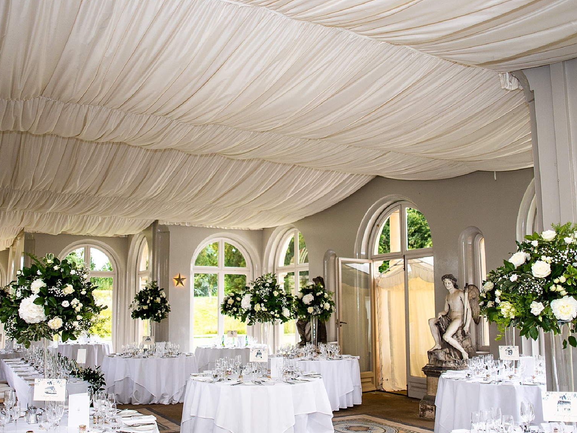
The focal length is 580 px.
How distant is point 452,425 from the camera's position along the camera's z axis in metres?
5.86

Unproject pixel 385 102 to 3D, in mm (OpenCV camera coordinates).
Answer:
(912, -1071, 5499)

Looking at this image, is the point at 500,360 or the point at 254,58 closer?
the point at 254,58

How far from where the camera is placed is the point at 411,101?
552 centimetres

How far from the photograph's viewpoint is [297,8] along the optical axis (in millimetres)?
3982

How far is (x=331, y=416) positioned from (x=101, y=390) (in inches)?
99.4

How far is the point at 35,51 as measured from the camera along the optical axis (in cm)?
442

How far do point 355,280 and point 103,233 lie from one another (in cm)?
673

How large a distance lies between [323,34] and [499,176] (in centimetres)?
529

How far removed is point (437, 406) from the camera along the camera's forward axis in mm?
6204

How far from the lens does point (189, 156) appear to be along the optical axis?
859cm

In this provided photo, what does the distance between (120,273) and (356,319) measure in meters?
8.12

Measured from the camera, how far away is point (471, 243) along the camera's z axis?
30.5 ft

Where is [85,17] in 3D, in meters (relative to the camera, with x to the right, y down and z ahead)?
(-1.40, -1.37, 4.00)

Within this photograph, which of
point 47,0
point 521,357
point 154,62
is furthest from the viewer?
point 521,357

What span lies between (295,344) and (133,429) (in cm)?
862

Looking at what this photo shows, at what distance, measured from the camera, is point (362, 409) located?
28.2 ft

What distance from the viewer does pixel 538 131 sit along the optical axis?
4777mm

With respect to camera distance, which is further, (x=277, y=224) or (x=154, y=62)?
(x=277, y=224)

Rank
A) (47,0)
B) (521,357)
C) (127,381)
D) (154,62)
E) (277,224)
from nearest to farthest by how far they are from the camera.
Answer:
1. (47,0)
2. (154,62)
3. (521,357)
4. (127,381)
5. (277,224)

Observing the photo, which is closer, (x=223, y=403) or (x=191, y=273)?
(x=223, y=403)

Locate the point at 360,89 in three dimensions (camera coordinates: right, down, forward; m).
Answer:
(0.65, -1.13, 5.23)

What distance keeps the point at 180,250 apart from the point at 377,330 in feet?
17.7
